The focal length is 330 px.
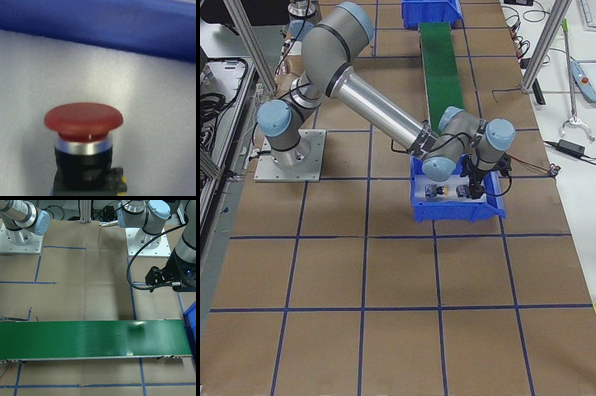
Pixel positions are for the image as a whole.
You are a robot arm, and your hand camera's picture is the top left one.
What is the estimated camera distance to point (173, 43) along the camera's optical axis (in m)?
0.169

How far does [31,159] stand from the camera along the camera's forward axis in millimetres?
190

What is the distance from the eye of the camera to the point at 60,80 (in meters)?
0.183

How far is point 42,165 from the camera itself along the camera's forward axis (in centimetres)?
19.1

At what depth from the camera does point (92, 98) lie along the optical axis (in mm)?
185

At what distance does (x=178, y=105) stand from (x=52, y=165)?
0.079 meters

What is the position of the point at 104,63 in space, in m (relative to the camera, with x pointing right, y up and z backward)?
(0.003, 0.019, -0.182)

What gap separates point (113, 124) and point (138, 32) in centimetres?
4.6

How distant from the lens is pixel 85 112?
6.69 inches

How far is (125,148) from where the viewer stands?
7.48 inches

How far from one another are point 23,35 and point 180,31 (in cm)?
8.1

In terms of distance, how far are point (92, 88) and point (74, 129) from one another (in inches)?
1.41

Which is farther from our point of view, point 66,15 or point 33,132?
point 33,132

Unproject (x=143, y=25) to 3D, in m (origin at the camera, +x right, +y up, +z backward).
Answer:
(0.021, 0.033, -0.156)

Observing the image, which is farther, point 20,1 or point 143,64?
point 143,64

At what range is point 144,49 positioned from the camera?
18.0 centimetres

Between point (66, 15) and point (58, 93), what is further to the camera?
point (58, 93)
